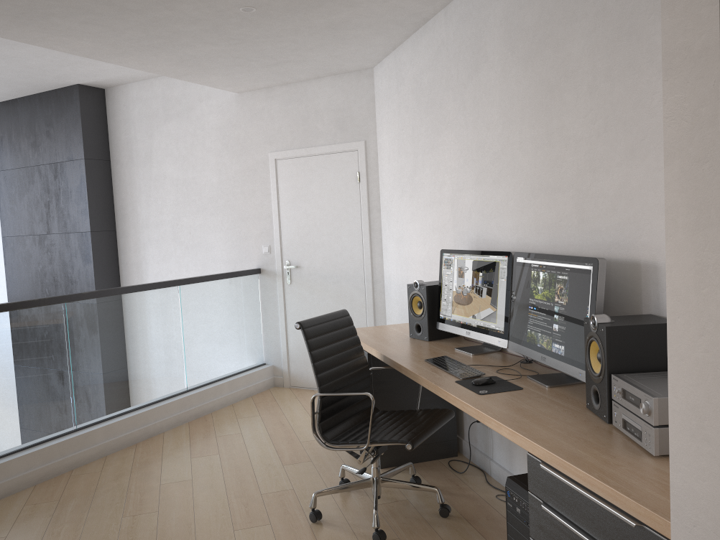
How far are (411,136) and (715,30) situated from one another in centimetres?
327

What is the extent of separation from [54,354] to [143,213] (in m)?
2.73

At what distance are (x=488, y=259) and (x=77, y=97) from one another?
500cm

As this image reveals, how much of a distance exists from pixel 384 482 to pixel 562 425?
135 cm

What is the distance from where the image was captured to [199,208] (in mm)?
6155

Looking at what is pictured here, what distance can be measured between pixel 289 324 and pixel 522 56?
3.45m

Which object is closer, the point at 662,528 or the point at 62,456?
the point at 662,528

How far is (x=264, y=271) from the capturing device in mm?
5837

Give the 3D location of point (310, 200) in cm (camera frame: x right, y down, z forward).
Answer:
(-43, -60, 553)

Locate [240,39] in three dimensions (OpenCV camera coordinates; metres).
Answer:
(-0.78, -1.51, 4.18)

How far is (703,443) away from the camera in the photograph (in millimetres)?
1309

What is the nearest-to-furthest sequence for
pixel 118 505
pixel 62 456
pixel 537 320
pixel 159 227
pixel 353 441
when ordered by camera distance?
pixel 537 320
pixel 353 441
pixel 118 505
pixel 62 456
pixel 159 227

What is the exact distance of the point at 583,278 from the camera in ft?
7.85

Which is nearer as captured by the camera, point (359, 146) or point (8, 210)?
point (359, 146)

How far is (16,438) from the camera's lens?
3826mm

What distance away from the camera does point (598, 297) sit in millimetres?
2303

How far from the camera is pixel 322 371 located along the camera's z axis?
311 centimetres

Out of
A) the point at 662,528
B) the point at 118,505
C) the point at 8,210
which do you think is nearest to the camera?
the point at 662,528

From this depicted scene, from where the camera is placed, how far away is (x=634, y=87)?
228 centimetres

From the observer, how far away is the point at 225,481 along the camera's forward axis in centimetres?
371

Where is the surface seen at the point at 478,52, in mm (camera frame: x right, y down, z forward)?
(632, -1160, 3389)

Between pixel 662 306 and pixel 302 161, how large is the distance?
3.82m

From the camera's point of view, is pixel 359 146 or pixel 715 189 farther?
pixel 359 146
